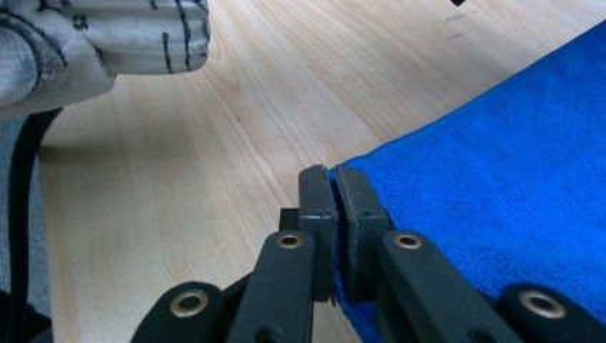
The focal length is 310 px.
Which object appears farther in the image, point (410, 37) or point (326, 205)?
point (410, 37)

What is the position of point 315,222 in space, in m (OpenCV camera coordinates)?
(0.003, 0.013, 0.078)

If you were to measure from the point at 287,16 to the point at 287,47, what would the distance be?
44mm

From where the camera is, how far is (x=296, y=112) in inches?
7.92

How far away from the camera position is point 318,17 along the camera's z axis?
0.855ft

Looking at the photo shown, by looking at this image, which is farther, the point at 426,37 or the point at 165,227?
the point at 426,37

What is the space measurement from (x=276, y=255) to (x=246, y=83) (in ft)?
0.573

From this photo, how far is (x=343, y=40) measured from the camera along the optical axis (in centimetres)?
24.2

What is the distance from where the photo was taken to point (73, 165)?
0.183 metres

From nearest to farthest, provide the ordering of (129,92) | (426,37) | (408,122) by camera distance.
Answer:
1. (408,122)
2. (129,92)
3. (426,37)

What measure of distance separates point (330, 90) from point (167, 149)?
111 mm

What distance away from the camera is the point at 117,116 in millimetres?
204

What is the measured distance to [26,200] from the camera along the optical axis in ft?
0.605

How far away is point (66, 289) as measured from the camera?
14.3 centimetres

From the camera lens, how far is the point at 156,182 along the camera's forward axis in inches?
6.87

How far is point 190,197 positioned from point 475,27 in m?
0.250

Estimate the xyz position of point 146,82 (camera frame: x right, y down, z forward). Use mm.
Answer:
(-112, -64, 222)

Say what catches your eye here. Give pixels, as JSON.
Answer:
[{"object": "cloth", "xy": [500, 177]}]
